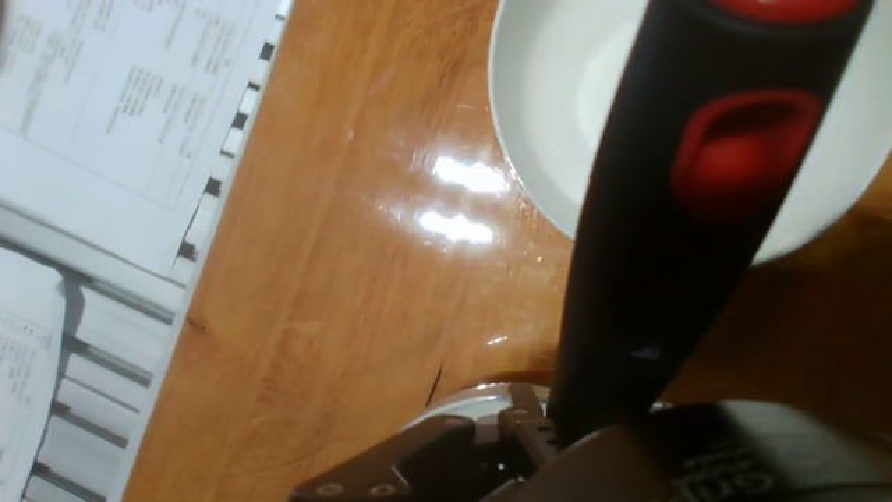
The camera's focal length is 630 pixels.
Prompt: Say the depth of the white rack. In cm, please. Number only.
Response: 41.8

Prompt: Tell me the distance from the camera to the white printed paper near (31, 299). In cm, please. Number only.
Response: 42.3

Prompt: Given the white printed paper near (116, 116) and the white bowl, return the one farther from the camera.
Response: white printed paper

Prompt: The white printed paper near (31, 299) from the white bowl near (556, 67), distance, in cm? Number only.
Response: 37.2

